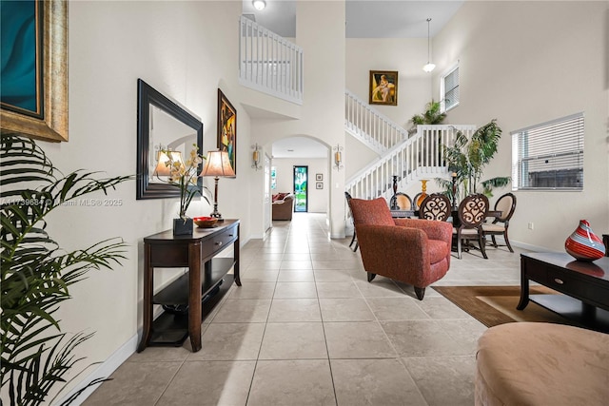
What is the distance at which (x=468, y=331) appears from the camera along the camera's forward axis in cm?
201

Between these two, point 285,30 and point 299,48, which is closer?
point 299,48

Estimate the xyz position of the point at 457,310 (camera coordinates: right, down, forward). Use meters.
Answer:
(1.35, 0.95, 2.37)

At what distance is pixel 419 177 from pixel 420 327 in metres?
4.86

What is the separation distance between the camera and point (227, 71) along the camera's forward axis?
3.92 metres

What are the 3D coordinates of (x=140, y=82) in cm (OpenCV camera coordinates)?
(-110, -81, 179)

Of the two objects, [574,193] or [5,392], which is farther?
[574,193]

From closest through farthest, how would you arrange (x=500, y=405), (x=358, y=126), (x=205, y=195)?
(x=500, y=405)
(x=205, y=195)
(x=358, y=126)

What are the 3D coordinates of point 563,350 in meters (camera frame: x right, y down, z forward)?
(0.90, 0.51, 0.93)

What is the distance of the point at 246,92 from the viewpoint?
4711 mm

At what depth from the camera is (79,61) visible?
4.26ft

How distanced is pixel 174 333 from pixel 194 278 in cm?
54

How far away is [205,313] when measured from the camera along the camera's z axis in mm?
2152

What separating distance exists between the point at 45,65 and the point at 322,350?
2.05m

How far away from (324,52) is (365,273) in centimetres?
487

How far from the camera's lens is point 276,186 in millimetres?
13430

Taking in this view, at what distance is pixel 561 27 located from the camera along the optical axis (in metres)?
4.17

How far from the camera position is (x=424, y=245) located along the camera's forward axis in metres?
2.53

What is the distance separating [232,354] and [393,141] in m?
6.88

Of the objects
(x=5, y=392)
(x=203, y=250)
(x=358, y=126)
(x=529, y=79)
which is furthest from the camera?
(x=358, y=126)

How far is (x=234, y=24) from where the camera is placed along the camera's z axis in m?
4.14

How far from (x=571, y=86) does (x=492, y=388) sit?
206 inches
